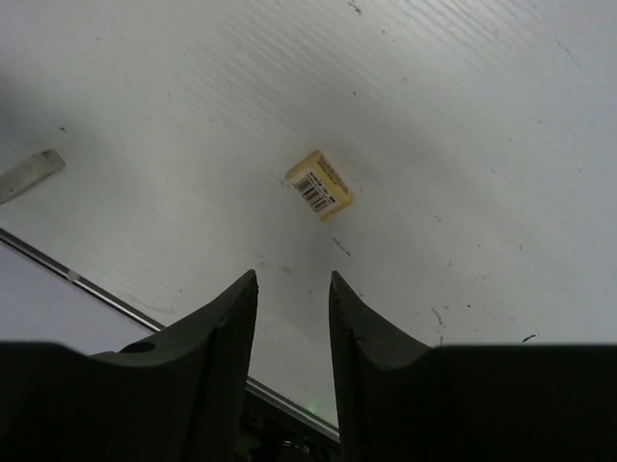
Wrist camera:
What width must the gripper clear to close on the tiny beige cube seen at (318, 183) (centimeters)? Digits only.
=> 2.3
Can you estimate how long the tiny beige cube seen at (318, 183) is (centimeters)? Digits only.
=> 3.3
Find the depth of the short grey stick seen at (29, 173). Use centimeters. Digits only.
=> 21.3
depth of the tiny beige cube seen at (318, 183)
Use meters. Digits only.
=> 0.199
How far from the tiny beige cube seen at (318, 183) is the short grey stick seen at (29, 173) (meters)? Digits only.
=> 0.166
